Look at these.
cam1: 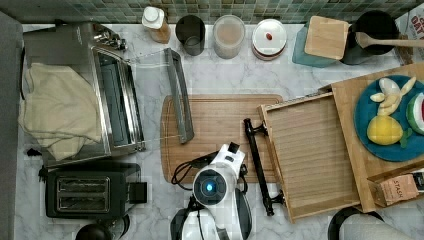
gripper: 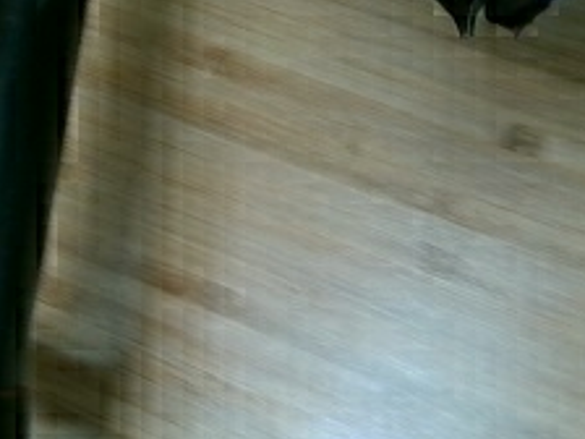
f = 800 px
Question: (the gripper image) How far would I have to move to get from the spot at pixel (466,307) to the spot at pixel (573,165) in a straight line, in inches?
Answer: 1.7 inches

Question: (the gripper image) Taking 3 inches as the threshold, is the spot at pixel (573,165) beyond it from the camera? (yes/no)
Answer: Yes

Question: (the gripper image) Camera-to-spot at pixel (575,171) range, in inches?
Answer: It's roughly 7.7 inches from the lens.

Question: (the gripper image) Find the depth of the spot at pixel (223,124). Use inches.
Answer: Looks like 8.5 inches.

